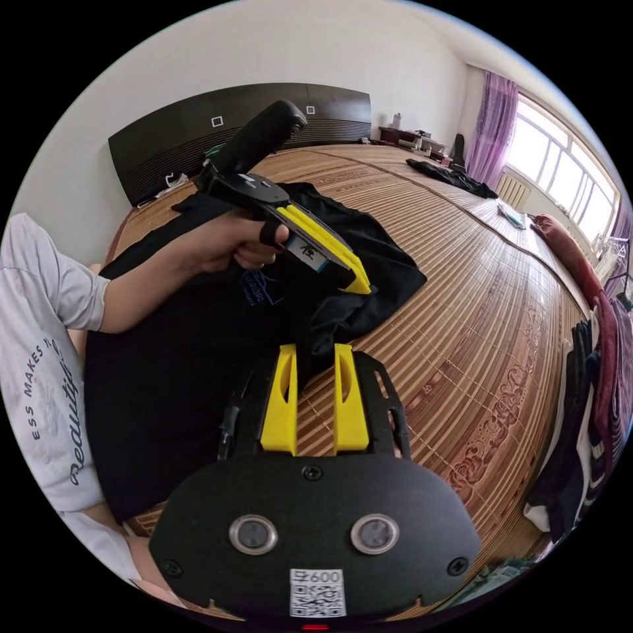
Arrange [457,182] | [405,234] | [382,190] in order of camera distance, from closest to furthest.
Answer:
[405,234], [382,190], [457,182]

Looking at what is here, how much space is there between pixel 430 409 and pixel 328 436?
14.1 cm

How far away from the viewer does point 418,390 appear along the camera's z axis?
8.81 inches

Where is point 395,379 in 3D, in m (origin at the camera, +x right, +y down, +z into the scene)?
(0.106, 0.074, 0.234)

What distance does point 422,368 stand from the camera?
0.788 feet

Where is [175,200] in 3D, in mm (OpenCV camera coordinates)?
(-767, -668, 684)

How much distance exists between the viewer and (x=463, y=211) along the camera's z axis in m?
0.531

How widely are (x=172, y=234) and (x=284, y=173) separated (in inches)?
22.35

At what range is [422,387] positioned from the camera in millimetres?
225

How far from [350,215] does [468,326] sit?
394 millimetres

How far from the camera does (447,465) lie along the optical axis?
155 mm

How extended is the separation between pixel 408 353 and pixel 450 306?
0.143 m

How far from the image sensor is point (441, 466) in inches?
6.19

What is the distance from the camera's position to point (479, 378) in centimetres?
21.2

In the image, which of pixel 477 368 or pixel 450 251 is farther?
pixel 450 251

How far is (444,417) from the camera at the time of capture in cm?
19.6

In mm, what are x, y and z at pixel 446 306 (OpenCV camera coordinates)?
(237, -35, 293)

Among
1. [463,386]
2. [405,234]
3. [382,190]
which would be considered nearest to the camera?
[463,386]

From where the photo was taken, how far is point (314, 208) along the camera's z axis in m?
0.481

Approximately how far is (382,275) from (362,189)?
0.470 metres

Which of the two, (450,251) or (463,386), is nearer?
(463,386)

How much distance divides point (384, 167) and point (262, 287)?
1.049 metres

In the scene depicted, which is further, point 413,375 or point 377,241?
point 377,241
